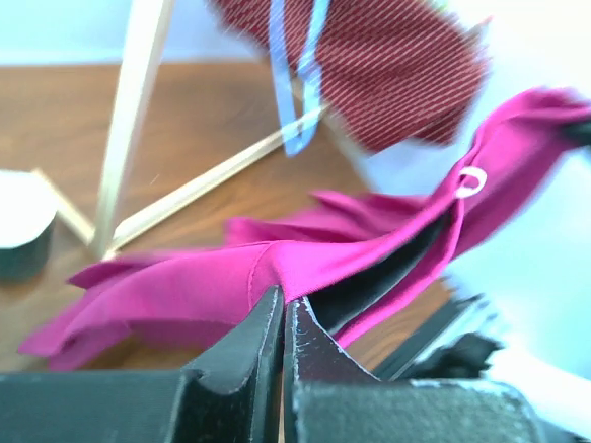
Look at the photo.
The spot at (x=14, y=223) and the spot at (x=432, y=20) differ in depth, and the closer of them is the spot at (x=14, y=223).
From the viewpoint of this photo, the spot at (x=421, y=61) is 543 mm away.
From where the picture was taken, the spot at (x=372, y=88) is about 579 mm away.
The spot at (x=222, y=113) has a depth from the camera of 784 mm.
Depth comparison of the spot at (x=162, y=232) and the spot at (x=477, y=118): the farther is the spot at (x=477, y=118).
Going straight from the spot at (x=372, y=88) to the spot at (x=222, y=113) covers 328 mm.
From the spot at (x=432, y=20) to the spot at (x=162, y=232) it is 474 mm.
